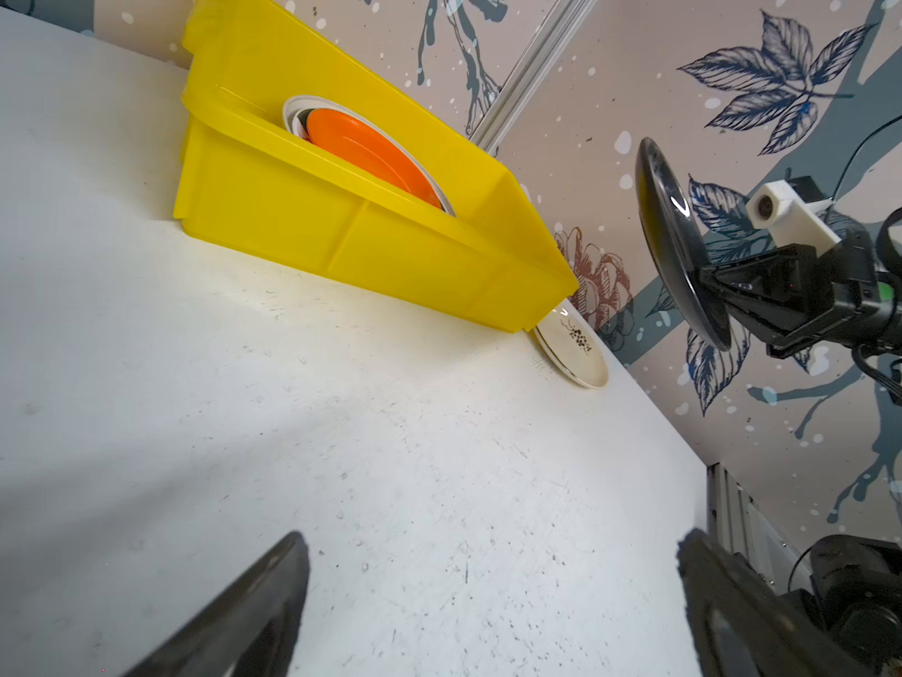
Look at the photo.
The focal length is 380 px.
The yellow plastic bin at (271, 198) — how much sideways and how much up or down to line up? Report lengths in mm. Use signs: + is right and up. Answer: (-144, 47)
The pale plate at (297, 104) — how much sideways and how much up or down to line up? Report lengths in mm. Count right and up as positive. Answer: (-178, 105)
Please report the distance between the lens and the pale plate at (297, 104). Report lengths in mm. Answer: 357
Compute the depth of the yellow plastic bin in camera coordinates. Report lengths in mm. Answer: 253
